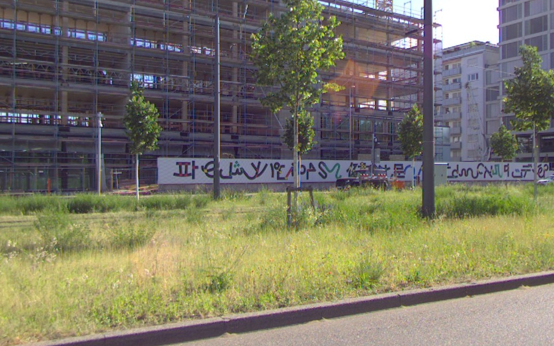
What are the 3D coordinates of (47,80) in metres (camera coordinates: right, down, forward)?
(-18.47, -7.14, 39.82)

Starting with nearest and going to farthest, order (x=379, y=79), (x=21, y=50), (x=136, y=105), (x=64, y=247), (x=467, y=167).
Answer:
(x=64, y=247) → (x=136, y=105) → (x=21, y=50) → (x=467, y=167) → (x=379, y=79)

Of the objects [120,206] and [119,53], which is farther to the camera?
[119,53]

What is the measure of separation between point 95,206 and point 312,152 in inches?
1507

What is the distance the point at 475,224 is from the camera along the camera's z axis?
389 inches

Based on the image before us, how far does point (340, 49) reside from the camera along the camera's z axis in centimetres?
1111

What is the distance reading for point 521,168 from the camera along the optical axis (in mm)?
59352

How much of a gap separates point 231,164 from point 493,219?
32.1 metres

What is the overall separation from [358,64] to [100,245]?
64120 millimetres

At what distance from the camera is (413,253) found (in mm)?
7231

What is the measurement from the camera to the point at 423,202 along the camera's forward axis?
14.5 meters

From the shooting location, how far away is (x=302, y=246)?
807cm

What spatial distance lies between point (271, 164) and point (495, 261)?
38.1 meters

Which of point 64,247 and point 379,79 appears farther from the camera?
point 379,79

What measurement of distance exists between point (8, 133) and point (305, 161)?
25128mm

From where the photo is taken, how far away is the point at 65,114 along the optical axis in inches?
1839

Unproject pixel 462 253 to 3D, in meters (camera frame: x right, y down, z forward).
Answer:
(2.78, 1.16, 7.46)

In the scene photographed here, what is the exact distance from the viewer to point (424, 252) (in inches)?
271

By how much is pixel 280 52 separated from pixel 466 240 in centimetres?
572

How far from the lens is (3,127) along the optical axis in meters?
39.9

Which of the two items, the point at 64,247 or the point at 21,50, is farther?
the point at 21,50

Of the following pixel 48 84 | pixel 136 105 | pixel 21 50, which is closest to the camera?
pixel 136 105

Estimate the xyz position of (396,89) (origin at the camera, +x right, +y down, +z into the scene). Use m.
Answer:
(14.81, -10.01, 61.46)
